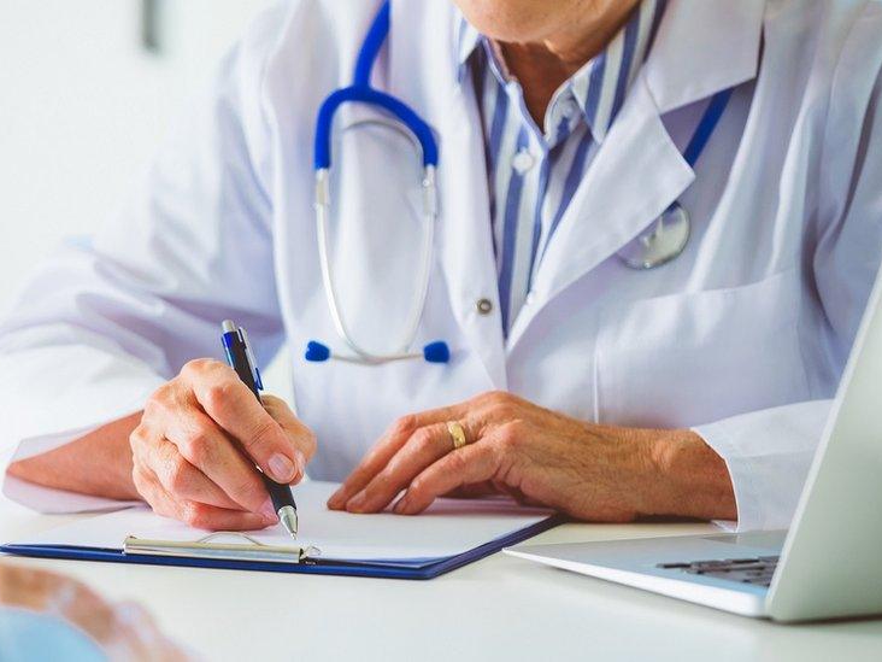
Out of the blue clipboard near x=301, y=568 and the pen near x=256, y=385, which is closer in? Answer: The blue clipboard.
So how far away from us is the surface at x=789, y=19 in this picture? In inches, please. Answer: 49.3 inches.
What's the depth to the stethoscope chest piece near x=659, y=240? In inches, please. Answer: 48.2 inches.
